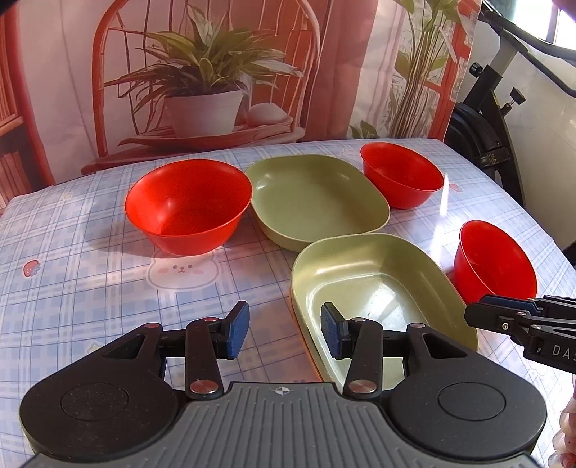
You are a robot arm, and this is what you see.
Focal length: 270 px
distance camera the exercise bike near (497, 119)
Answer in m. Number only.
0.579
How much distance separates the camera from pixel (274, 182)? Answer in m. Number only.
0.314
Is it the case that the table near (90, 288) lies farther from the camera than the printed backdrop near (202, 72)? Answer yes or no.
No.
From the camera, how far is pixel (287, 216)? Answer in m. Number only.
0.288
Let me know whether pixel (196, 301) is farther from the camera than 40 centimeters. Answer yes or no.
No.
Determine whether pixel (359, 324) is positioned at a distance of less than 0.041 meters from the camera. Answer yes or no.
No.
